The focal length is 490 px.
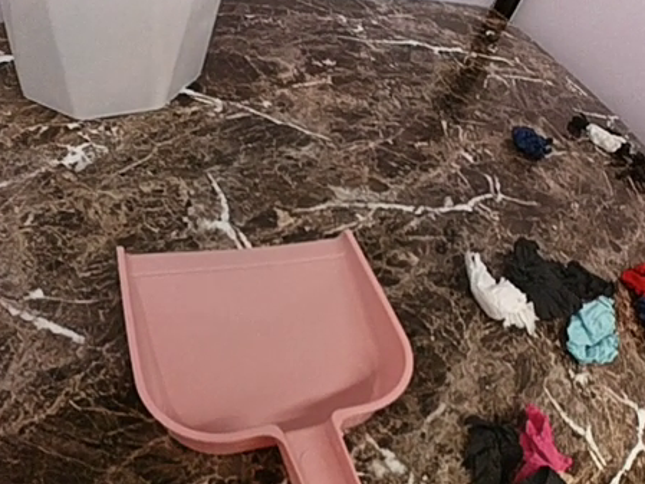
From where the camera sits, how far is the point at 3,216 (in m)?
0.265

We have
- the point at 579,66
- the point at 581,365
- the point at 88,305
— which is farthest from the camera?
the point at 579,66

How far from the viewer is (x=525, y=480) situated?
0.218 metres

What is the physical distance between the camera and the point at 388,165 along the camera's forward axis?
1.272 feet

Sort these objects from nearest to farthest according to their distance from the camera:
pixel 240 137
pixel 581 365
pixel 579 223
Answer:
pixel 581 365
pixel 240 137
pixel 579 223

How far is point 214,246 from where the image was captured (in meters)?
0.295

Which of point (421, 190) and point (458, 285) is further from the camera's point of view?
point (421, 190)

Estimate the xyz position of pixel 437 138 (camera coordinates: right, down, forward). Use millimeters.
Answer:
(103, -95, 434)

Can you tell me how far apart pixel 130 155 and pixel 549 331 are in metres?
0.320

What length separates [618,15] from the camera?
25.62 inches

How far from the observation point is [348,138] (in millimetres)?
396

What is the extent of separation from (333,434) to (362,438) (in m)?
0.044

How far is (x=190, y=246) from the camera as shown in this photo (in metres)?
0.290

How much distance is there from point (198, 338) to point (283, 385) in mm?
51

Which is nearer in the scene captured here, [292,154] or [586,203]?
[292,154]

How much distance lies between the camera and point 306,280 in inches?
11.55

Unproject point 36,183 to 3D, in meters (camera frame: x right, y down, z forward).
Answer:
(-0.188, -0.042, 0.287)

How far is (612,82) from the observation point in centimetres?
69.7

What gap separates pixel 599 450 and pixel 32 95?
1.586ft

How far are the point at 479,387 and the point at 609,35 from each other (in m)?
0.701

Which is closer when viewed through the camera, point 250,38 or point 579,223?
point 579,223

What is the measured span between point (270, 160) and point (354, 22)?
291mm

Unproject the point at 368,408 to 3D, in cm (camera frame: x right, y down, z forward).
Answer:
(2.1, 7.8, 22.1)
